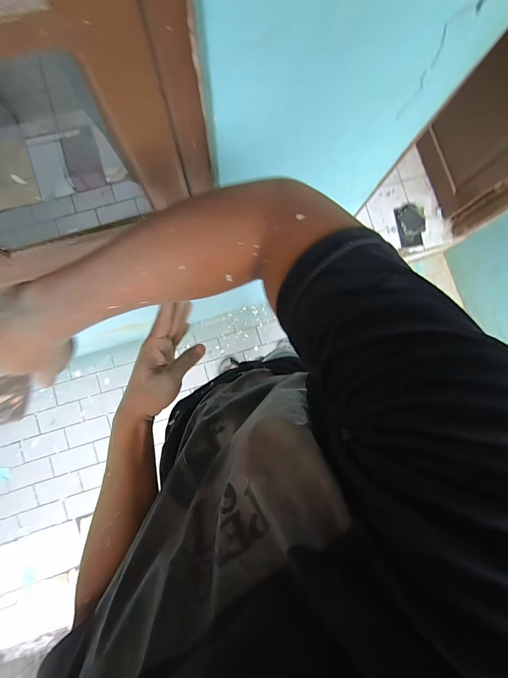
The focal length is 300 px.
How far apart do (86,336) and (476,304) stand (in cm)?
180.8

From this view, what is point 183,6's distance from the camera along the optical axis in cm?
24.2

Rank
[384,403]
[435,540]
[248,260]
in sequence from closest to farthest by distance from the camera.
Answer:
[435,540]
[384,403]
[248,260]

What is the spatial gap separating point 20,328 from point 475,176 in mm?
1637

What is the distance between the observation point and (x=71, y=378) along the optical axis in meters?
1.40

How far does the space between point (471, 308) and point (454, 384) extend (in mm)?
1644

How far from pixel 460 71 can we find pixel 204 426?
53.1 centimetres

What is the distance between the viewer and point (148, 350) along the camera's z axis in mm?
382

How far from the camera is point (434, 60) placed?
343 mm

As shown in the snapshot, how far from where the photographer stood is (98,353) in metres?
1.41

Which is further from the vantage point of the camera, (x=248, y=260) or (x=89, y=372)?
(x=89, y=372)

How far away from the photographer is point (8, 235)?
1471mm

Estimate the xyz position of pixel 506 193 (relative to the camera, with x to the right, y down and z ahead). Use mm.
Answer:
(961, -553, 1143)

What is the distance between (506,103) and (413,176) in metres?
0.39

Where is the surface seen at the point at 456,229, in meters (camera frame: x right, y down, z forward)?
(0.950, -0.513, 1.408)

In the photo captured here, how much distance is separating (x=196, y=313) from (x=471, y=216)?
1324 millimetres

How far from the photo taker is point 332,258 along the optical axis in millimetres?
197

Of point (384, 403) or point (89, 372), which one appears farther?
point (89, 372)

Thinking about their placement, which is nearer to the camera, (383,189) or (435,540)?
(435,540)

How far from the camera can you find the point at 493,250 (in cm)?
128.7

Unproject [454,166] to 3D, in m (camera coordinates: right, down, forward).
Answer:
(0.885, -0.760, 1.322)

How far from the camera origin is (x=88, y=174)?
152.2 centimetres

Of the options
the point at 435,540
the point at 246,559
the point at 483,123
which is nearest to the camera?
the point at 435,540
